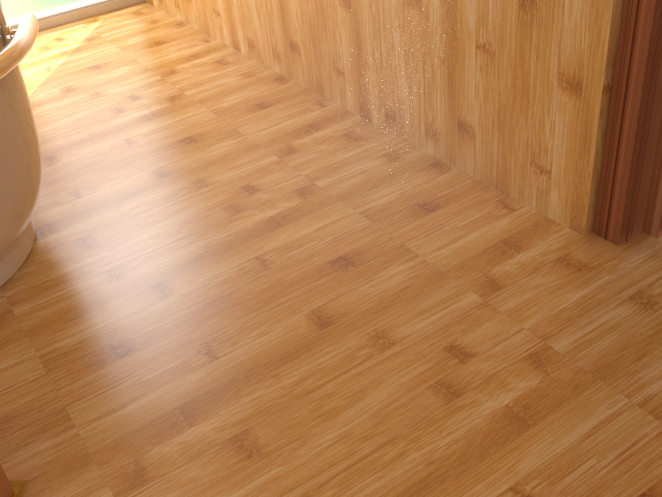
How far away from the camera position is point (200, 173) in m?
2.22

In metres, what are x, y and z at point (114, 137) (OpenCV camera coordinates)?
(-0.69, -0.36, 2.46)

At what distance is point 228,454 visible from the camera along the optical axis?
1.38 metres

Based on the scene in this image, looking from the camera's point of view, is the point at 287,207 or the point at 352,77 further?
the point at 352,77

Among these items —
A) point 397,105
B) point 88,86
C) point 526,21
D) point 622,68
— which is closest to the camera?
point 622,68

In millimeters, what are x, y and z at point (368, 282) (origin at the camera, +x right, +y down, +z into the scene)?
(83, 75, 1746)

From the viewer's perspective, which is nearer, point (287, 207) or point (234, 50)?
point (287, 207)

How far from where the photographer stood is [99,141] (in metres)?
2.45

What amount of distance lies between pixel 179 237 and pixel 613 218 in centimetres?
103

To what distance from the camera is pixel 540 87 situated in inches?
69.0

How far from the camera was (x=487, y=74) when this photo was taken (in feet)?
6.16

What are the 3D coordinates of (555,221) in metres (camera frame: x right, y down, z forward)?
(0.53, -0.06, 1.88)

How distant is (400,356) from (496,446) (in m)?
0.27

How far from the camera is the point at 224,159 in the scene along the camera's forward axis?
2.27 m

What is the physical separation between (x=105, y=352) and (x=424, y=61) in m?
1.10

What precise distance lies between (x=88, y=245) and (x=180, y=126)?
2.17 ft

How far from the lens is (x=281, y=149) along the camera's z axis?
2.30 m

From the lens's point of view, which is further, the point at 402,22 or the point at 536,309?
the point at 402,22

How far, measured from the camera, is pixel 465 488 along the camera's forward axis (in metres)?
1.28

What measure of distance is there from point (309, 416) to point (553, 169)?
833 mm

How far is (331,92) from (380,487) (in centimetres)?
152

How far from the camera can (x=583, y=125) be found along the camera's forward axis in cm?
169

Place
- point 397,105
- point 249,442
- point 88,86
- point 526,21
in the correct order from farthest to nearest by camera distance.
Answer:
point 88,86 → point 397,105 → point 526,21 → point 249,442
